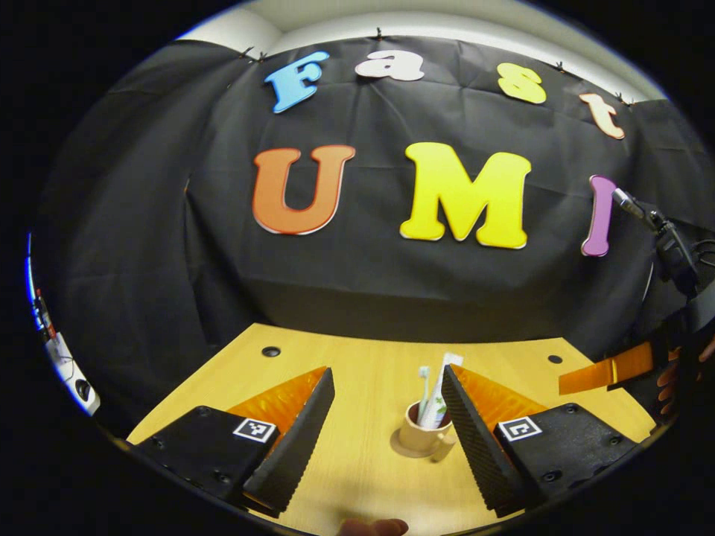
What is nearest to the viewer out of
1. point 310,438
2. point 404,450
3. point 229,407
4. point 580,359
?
point 310,438

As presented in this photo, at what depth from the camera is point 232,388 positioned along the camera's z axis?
0.37 meters

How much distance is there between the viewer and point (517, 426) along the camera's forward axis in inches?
2.06

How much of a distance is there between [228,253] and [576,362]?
105.9cm

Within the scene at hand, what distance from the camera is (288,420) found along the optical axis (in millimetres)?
81

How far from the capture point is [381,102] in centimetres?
52.6

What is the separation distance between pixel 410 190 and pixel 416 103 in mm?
318

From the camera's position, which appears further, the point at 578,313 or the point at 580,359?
the point at 578,313

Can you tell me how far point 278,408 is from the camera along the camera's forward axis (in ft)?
0.30

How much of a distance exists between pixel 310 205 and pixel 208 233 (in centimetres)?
34.1

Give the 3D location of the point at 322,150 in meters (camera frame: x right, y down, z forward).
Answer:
(-0.109, -0.364, 0.573)

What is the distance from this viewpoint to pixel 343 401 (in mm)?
374

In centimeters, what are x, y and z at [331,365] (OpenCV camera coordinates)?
(-6.7, 24.8, 49.3)

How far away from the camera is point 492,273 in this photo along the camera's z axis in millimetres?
538

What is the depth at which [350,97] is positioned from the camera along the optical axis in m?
0.54

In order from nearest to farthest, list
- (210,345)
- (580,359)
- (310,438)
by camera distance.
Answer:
(310,438)
(580,359)
(210,345)

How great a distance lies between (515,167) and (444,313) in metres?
0.49

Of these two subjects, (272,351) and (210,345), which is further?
(210,345)

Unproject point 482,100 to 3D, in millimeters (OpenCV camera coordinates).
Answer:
(341, -579, 457)

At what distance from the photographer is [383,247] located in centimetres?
58.6

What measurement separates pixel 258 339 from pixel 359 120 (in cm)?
73.7

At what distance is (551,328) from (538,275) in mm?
227
